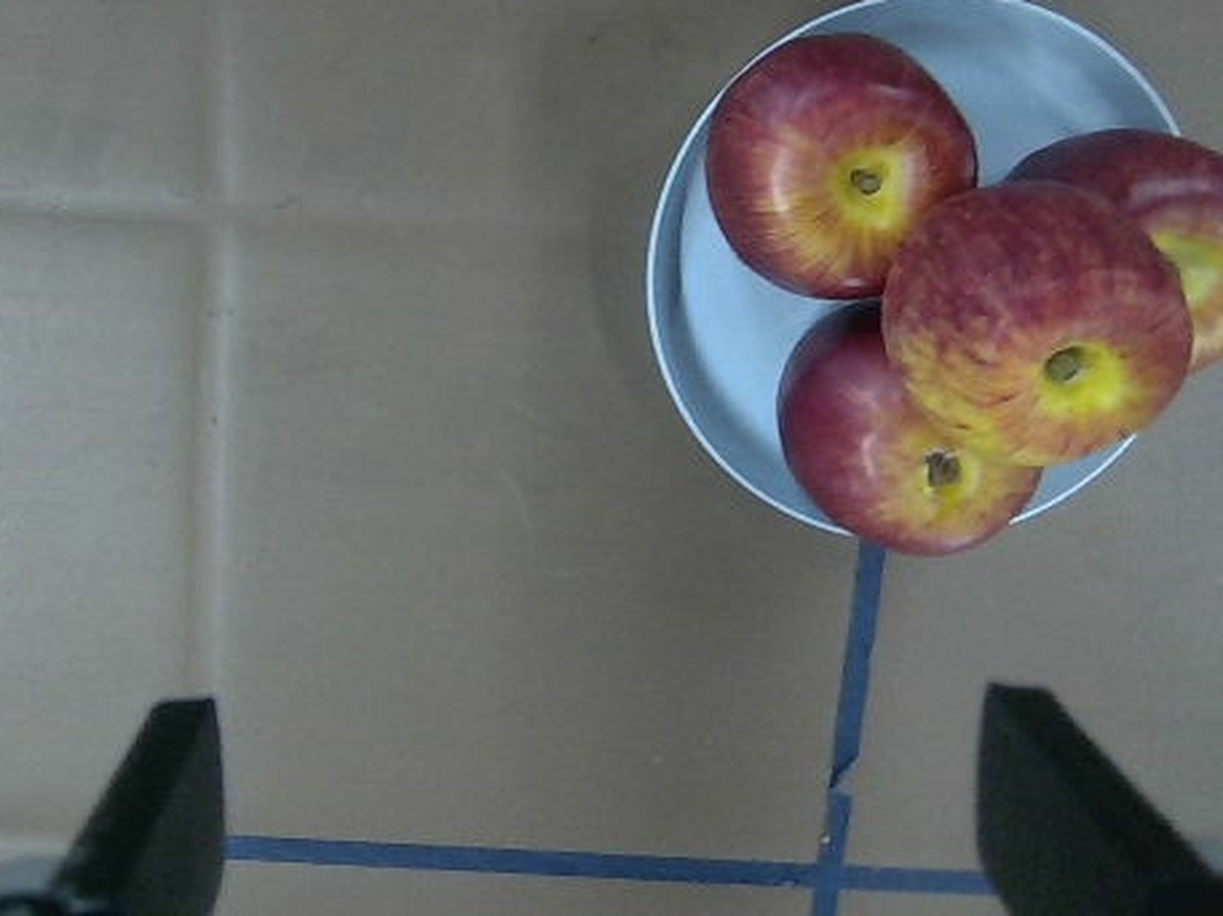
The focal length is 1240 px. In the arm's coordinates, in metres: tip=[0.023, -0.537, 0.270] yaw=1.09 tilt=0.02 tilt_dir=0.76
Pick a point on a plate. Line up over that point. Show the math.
Plate: at (1034, 79)
Going straight down, the gripper lands at: (523, 350)
Offset right in the picture ≈ 0.168 m
Offset up in the picture ≈ 0.089 m
Picture right, in the arm's axes = (cos(yaw), sin(yaw)) = (cos(1.09), sin(1.09)) = (0.462, 0.887)
Picture up, in the arm's axes = (-sin(yaw), cos(yaw)) = (-0.887, 0.462)
Move = offset right × picture right + offset up × picture up = 0.168 × (0.462, 0.887) + 0.089 × (-0.887, 0.462) = (-0.001, 0.190) m
New position = tip + move = (0.023, -0.537) + (-0.001, 0.190) = (0.022, -0.347) m
Distance to move = √((-0.001)² + 0.190²) = 0.190 m
Lined up already (within 0.02 m)? 0.190 ≥ 0.02, so no
